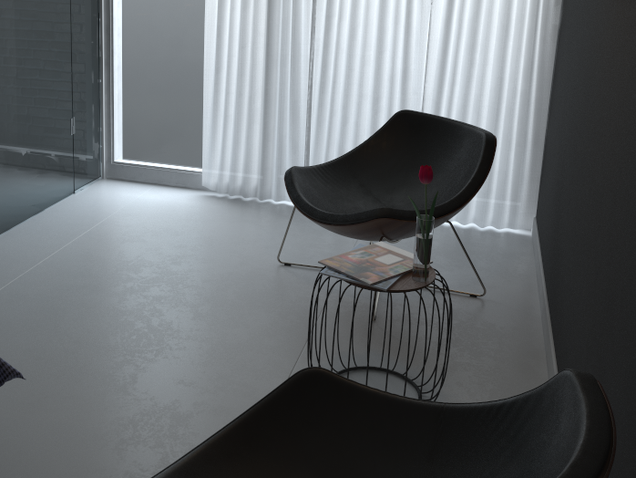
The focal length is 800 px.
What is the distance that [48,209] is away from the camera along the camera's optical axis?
4232mm

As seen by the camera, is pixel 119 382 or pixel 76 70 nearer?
pixel 119 382

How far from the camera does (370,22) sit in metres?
4.14

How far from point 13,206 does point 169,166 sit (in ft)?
3.56

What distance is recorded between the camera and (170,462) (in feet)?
7.59

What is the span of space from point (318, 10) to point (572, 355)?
2.43 meters

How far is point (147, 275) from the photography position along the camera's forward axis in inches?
138

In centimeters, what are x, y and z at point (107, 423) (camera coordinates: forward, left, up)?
(246, 63, -55)

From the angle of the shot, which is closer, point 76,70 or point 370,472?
point 370,472

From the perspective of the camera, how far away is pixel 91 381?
8.76ft

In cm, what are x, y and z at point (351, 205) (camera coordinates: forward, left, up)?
(362, -15, 15)

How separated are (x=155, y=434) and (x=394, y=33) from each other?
2507 mm

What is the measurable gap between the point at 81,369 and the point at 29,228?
4.78 ft

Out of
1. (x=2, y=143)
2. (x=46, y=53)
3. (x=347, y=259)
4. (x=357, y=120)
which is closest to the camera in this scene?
(x=347, y=259)

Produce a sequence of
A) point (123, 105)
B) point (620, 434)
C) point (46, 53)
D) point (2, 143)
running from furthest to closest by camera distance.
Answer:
point (123, 105) > point (46, 53) > point (2, 143) > point (620, 434)

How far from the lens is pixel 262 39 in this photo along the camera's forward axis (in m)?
4.31

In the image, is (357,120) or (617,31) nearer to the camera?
(617,31)

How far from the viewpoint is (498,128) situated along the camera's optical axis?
164 inches

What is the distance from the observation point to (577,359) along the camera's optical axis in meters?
2.34

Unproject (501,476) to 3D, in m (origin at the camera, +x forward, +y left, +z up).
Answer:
(1.60, -0.34, -0.44)

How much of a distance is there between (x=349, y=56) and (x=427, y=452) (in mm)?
2785

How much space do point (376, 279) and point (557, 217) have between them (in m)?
1.09

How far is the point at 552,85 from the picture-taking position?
13.3 ft
